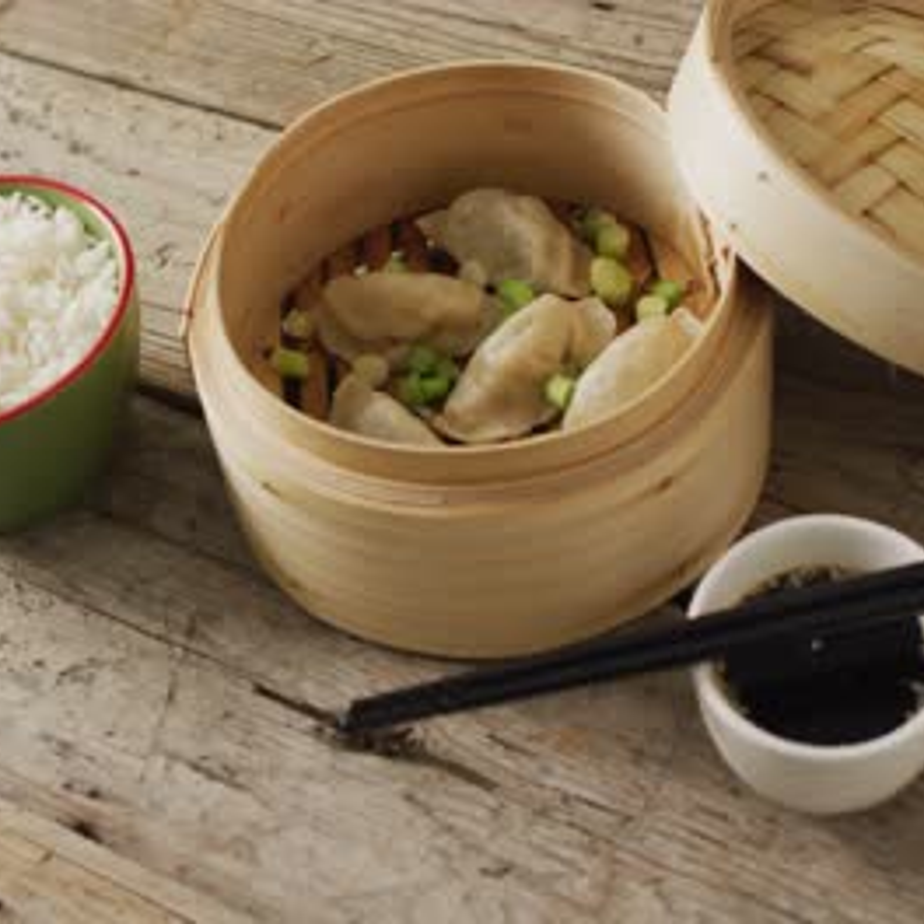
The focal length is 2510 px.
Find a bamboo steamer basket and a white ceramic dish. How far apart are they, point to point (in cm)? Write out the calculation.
Bamboo steamer basket: at (488, 498), depth ≈ 72.8 cm
White ceramic dish: at (827, 761), depth ≈ 69.2 cm
Offset in the image plane ≈ 11.7 cm
Depth offset = 72.8 − 69.2 = 3.6 cm
Straight-line distance = √(offset in the image plane² + depth offset²) = √(11.7² + 3.6²) = 12.2 cm
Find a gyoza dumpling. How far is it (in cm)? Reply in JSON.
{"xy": [523, 369], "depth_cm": 79.6}
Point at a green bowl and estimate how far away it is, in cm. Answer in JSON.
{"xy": [1, 442], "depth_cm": 77.8}
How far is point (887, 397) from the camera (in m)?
0.837
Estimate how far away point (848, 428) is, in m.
0.829
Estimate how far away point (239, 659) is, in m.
0.797
